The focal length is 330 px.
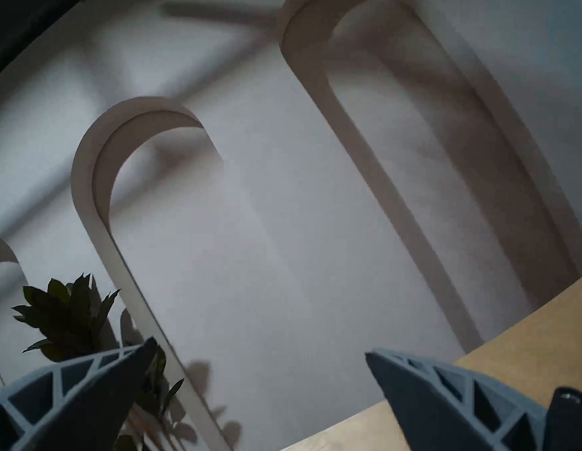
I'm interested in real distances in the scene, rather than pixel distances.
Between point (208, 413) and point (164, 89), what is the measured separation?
171.7 centimetres

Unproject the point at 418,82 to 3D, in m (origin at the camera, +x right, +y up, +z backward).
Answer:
(0.662, 0.745, -1.694)

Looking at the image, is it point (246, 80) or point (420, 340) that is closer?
point (420, 340)

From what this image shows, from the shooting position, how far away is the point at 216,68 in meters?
1.577

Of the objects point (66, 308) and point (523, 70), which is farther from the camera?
point (523, 70)

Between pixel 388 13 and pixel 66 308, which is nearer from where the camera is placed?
pixel 66 308

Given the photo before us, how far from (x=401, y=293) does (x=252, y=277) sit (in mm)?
724

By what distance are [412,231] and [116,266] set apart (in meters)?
1.538

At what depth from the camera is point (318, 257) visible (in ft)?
4.840

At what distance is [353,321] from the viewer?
4.777ft

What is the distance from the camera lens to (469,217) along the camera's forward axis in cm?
160.8

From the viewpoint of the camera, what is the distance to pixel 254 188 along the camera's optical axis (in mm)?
1514

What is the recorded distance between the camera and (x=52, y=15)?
66.22 inches

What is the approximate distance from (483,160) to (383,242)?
709 mm

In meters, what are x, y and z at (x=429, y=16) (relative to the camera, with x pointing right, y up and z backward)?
(0.731, 1.100, -1.638)

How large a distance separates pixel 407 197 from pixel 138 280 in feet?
4.892

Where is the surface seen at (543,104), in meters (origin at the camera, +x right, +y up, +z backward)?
(1.204, 0.590, -1.443)

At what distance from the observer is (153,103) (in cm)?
165.7

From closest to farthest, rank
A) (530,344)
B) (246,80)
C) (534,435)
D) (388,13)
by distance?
(534,435)
(530,344)
(246,80)
(388,13)

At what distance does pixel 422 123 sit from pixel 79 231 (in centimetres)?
184.9

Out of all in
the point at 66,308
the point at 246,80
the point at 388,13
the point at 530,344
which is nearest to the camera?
the point at 530,344

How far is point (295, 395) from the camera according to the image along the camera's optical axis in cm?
157.9

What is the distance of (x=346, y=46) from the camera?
1743mm
